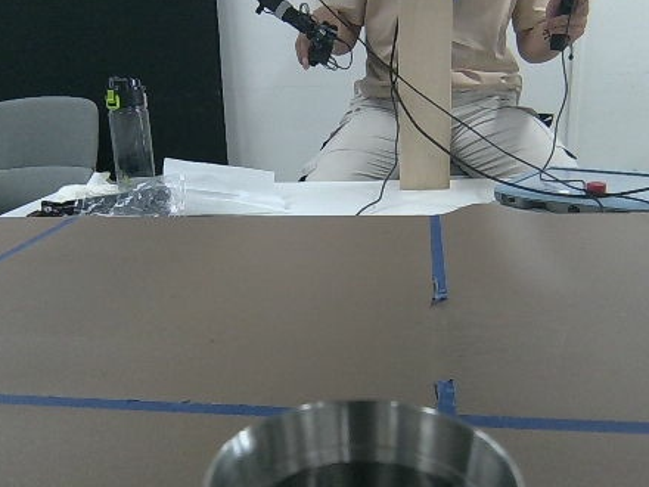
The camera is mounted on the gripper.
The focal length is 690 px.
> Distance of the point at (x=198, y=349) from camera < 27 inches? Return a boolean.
True
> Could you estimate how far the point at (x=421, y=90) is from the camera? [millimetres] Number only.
1270
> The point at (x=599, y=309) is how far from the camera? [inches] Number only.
18.1
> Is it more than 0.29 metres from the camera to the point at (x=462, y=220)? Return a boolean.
True
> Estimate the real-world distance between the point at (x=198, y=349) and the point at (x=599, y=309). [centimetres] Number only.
26.4
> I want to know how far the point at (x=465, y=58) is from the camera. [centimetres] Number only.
170.8
